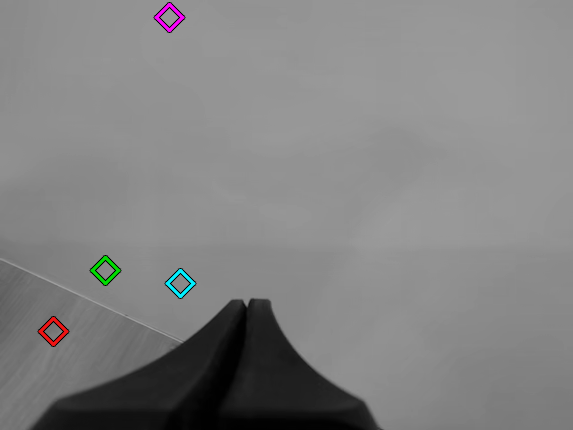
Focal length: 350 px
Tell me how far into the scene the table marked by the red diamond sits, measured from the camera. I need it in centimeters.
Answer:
Approx. 40.6 cm.
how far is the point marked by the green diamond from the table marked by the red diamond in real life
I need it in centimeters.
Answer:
Approx. 13.2 cm.
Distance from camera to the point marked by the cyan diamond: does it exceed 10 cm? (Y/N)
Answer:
Y.
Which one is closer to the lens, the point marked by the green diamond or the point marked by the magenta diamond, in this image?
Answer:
The point marked by the magenta diamond.
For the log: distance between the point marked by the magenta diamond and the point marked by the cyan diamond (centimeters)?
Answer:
Approx. 22.8 cm.
